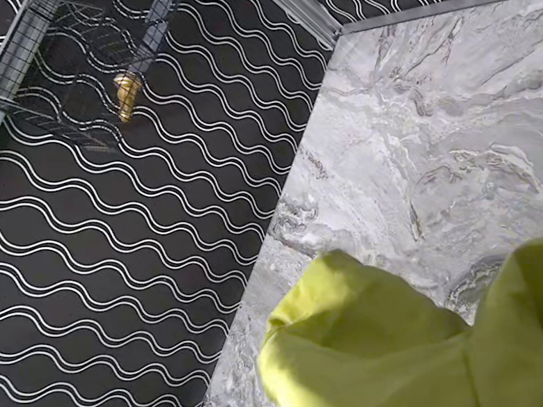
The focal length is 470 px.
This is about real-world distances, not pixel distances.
Question: Please give distance of point 175,279 from point 331,129. Round it.
Answer: 33 centimetres

Question: When you look at this photo, can you tell me which of the two, point 120,222 or point 402,268, is positioned farther away from the camera that took it?
Answer: Point 120,222

Question: What's the range from the camera to point 198,252? Round it.
Answer: 79 centimetres

Question: how far is point 120,222 from point 494,248 in real life
Round it.
Answer: 52 centimetres

